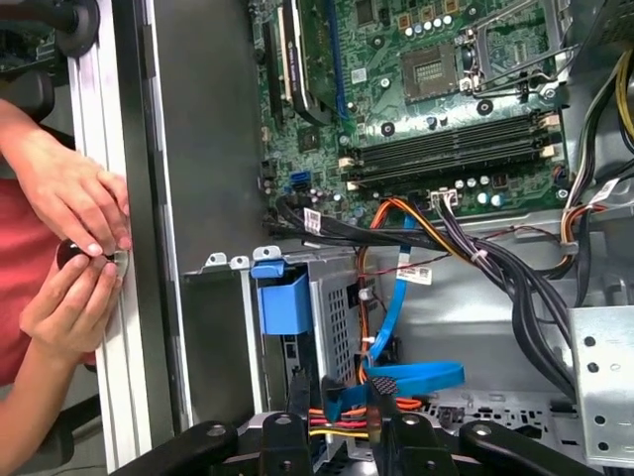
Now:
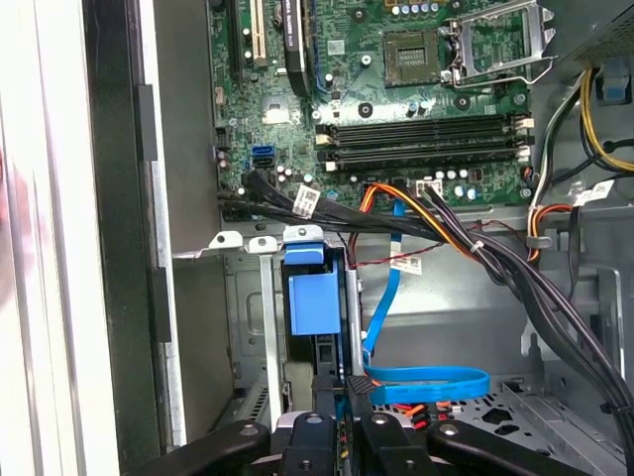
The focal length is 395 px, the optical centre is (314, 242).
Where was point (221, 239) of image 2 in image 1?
[213, 259]
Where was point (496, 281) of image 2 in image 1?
[501, 289]
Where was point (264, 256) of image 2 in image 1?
[243, 271]
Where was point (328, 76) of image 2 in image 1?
[349, 104]
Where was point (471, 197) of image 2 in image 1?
[496, 204]
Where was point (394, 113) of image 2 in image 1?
[416, 128]
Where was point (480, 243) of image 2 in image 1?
[483, 252]
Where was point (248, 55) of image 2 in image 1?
[283, 97]
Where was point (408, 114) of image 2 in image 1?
[430, 127]
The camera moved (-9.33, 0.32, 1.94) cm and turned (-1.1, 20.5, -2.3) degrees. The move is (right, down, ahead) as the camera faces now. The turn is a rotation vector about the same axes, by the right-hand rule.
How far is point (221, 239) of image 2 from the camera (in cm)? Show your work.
In image 1: (213, 259)
Lens distortion: small
Without the rotation = (213, 259) rotated by (1.1, -20.5, 2.3) degrees = (39, 246)
Disparity in x = 39 - 221 = -182 px
Pixels from centre = 39 - 314 = -275 px
Depth = (focal length × move right - pixels from centre × move ahead) / disparity = (395 × (-9.33) - (-275) × 1.94) / (-182) = (-3685.35 - (-533.5)) / (-182) = -3151.85 / (-182) = 17.3 cm
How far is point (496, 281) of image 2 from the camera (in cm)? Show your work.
In image 1: (501, 289)
Lens distortion: small
Without the rotation = (501, 289) rotated by (1.1, -20.5, 2.3) degrees = (346, 281)
Disparity in x = 346 - 496 = -150 px
Pixels from centre = 346 - 314 = 32 px
Depth = (focal length × move right - pixels from centre × move ahead) / disparity = (395 × (-9.33) - 32 × 1.94) / (-150) = (-3685.35 - 62.08) / (-150) = -3747.43 / (-150) = 25.0 cm
